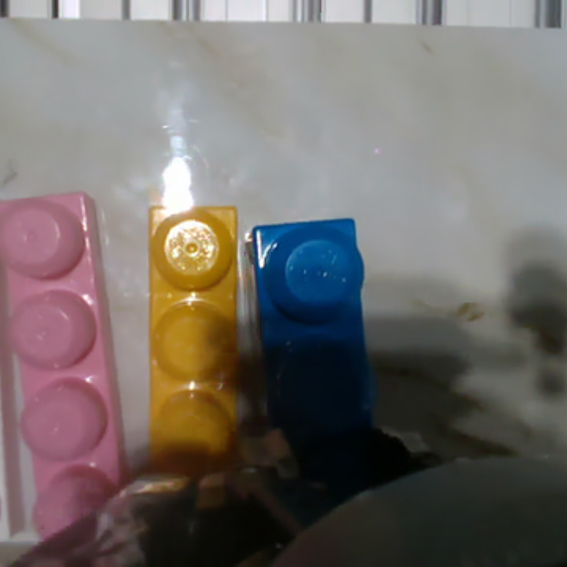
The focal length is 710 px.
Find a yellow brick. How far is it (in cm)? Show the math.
Position in the image: (192, 237)
Edge pixels: (151, 342), (235, 342)
Size in pixels = 235 - 151 = 84 px
Actual size ≈ 2.8 cm
Distance = focal length · actual size / size in pixels = 710 · 2.8 / 84 = 23.7 cm
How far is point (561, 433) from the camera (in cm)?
27.4
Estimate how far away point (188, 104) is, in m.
0.267
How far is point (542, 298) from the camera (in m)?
0.271
